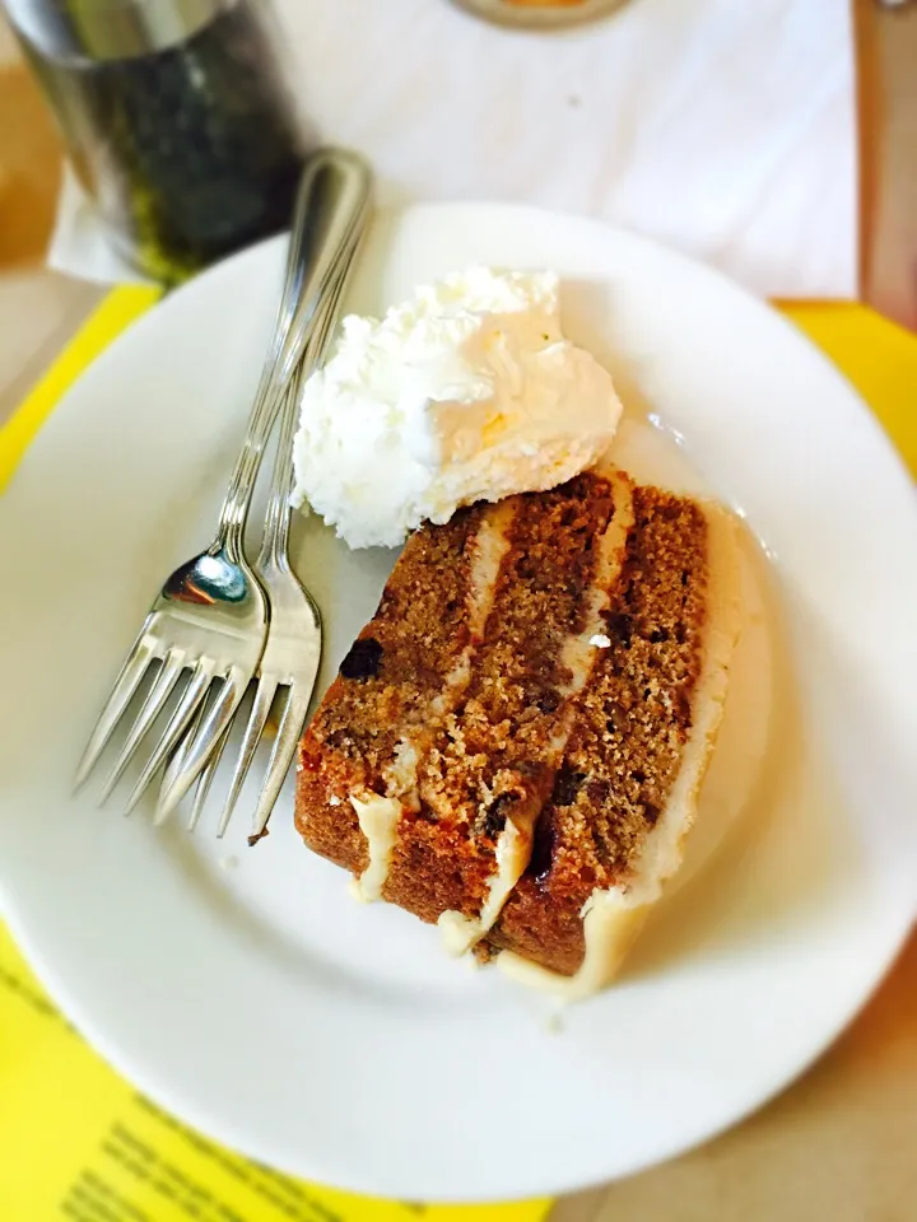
(1) Bigger object, the fork handle near [299, 308] or the whipped cream dollop? answer pls
Solution: the fork handle
(2) Before I go further, how long is the silver fork near [223, 577]?
Solution: about 168 mm
(3) Is the slice of cake near [533, 722]'s width under 60 mm? (Y/N)
Solution: N
(4) Let me know the depth of the slice of cake near [533, 722].
Solution: about 291 mm
